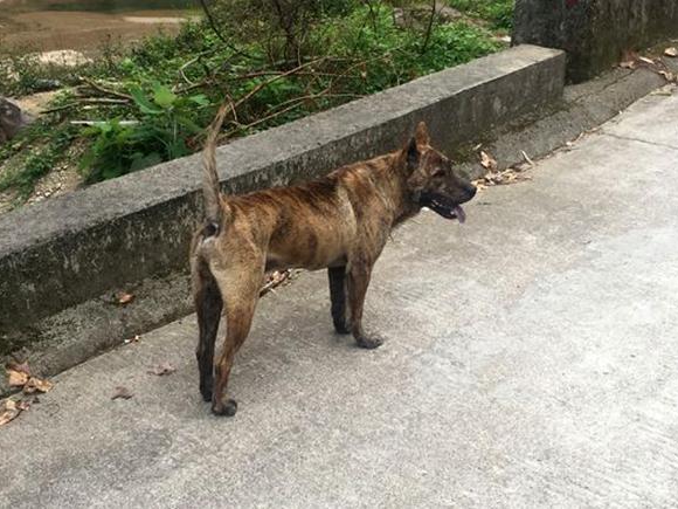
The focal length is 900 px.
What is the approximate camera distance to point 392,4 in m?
9.38

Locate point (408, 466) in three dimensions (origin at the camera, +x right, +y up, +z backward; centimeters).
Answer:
(28, -84, -360)

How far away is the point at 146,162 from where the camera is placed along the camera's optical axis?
17.7 ft

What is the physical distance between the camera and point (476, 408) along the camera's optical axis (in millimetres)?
3956

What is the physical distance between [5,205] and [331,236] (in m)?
2.91

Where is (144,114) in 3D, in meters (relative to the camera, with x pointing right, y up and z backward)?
(-1.22, 0.88, -5.69)

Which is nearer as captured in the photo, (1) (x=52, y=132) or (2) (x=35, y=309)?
(2) (x=35, y=309)

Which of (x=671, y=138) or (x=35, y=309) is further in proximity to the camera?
(x=671, y=138)

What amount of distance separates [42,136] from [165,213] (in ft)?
8.80

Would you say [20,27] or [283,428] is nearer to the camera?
[283,428]

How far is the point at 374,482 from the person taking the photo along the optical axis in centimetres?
351

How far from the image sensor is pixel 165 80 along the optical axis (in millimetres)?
7052

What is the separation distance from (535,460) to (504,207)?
8.66 feet

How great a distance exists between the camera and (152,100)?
5980 mm

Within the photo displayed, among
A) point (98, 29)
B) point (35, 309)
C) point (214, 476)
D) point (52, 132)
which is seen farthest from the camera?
point (98, 29)

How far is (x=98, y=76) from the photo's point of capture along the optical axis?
8.00 metres

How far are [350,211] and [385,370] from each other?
771 millimetres

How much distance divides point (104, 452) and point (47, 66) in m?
7.72

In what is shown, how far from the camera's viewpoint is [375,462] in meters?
3.62

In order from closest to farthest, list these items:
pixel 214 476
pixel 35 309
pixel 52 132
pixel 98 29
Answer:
pixel 214 476 → pixel 35 309 → pixel 52 132 → pixel 98 29

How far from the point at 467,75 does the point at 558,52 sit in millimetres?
1130

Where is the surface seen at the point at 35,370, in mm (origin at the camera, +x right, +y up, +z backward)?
(-1380, -526, -4122)

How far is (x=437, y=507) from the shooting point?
11.1 feet
